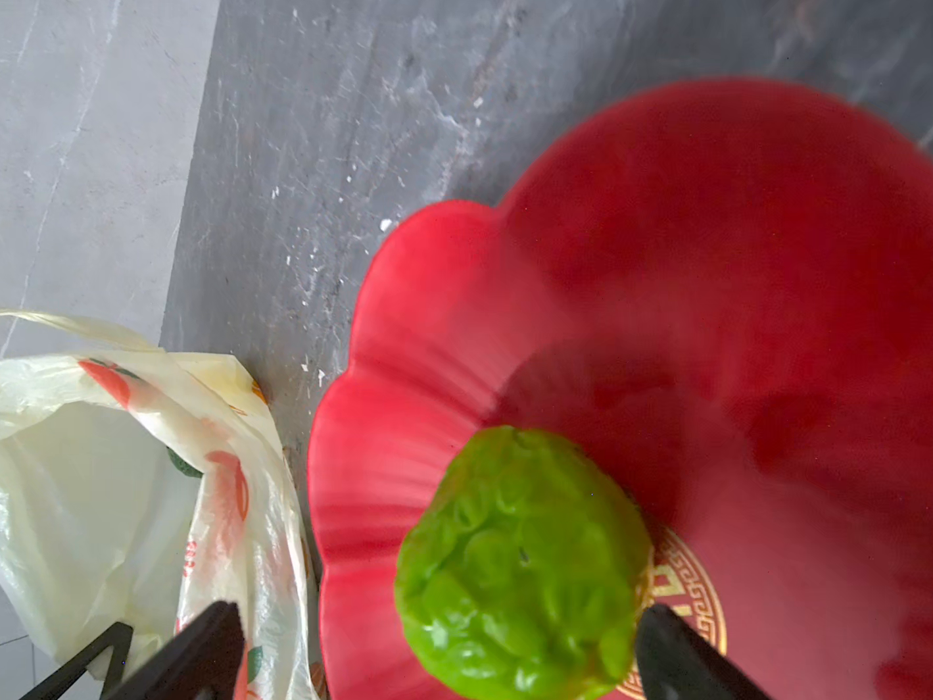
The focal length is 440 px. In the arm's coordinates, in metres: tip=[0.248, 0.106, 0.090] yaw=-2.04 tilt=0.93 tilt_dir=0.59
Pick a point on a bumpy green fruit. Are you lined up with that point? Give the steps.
Bumpy green fruit: at (527, 549)
Going straight down, the gripper lands at: (489, 593)
Error right in the image ≈ 0.004 m
Error up in the image ≈ 0.009 m
Image right, in the arm's axes = (cos(yaw), sin(yaw)) = (cos(-2.04), sin(-2.04)) = (-0.452, -0.892)
Image up, in the arm's axes = (-sin(yaw), cos(yaw)) = (0.892, -0.452)
Move = error right × image right + error up × image up = 0.004 × (-0.452, -0.892) + 0.009 × (0.892, -0.452) = (0.006, -0.008) m
Target = tip + move = (0.248, 0.106) + (0.006, -0.008) = (0.254, 0.098) m
Distance to move = √(0.006² + (-0.008)²) = 0.010 m
Lined up (within 0.02 m)? 0.010 < 0.02, so yes
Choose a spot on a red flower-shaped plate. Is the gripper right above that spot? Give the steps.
Red flower-shaped plate: at (733, 297)
Going straight down, the gripper lands at: (489, 593)
Error right in the image ≈ 0.038 m
Error up in the image ≈ 0.065 m
Image right, in the arm's axes = (cos(yaw), sin(yaw)) = (cos(-2.04), sin(-2.04)) = (-0.452, -0.892)
Image up, in the arm's axes = (-sin(yaw), cos(yaw)) = (0.892, -0.452)
Move = error right × image right + error up × image up = 0.038 × (-0.452, -0.892) + 0.065 × (0.892, -0.452) = (0.041, -0.063) m
Target = tip + move = (0.248, 0.106) + (0.041, -0.063) = (0.289, 0.043) m
Distance to move = √(0.041² + (-0.063)²) = 0.075 m
Lined up (within 0.02 m)? 0.075 ≥ 0.02, so no
